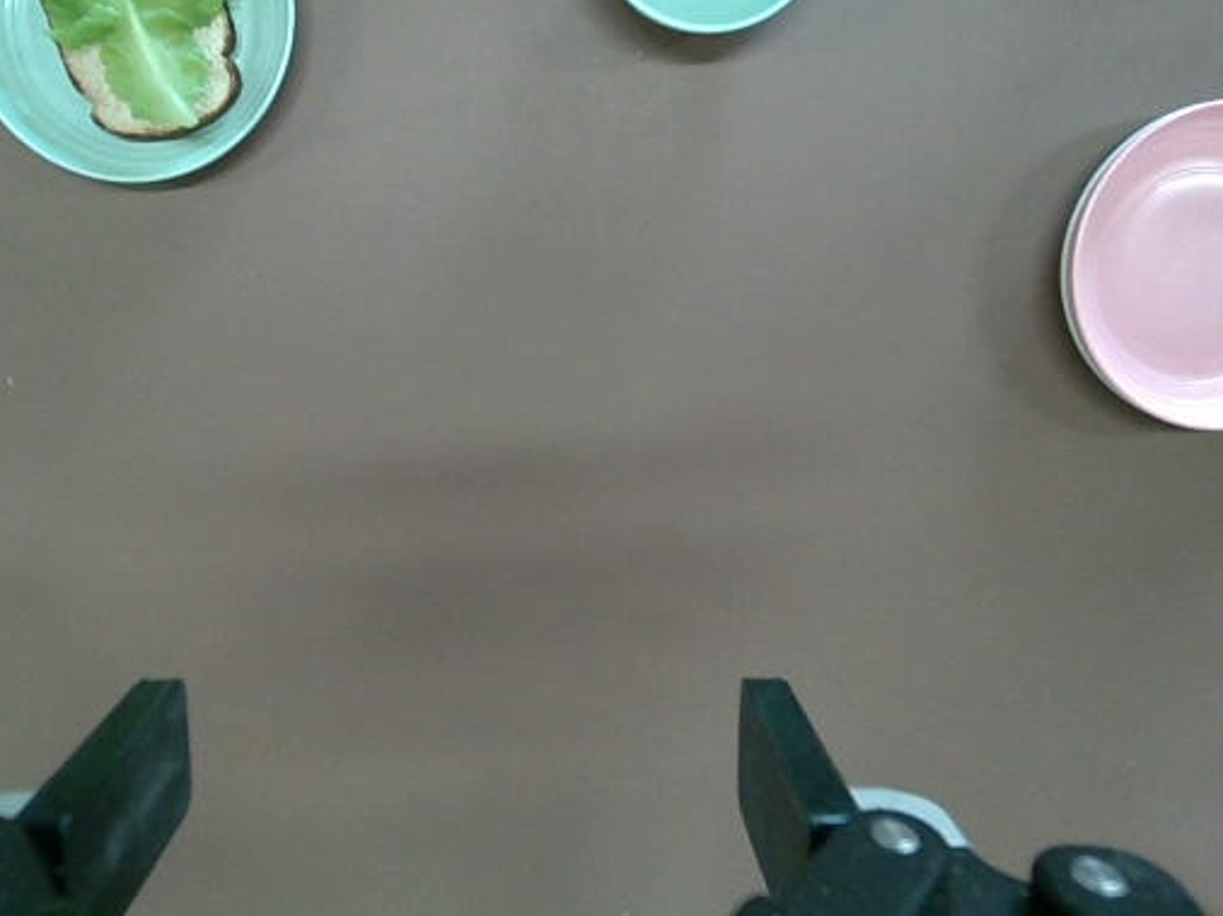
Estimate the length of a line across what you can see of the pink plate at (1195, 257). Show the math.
Physical size: about 18.6 cm
Opposite edges: (1174, 112), (1174, 426)
Size in pixels = 426 - 112 = 314 px
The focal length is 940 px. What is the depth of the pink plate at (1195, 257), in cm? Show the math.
Distance = focal length * physical size / size in pixels = 940 * 18.6 / 314 = 55.7 cm
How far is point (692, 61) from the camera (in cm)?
56.9
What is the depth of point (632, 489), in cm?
59.6
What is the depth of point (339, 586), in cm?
60.6
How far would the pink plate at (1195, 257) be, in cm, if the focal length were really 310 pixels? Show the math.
Distance = focal length * physical size / size in pixels = 310 * 18.6 / 314 = 18.4 cm
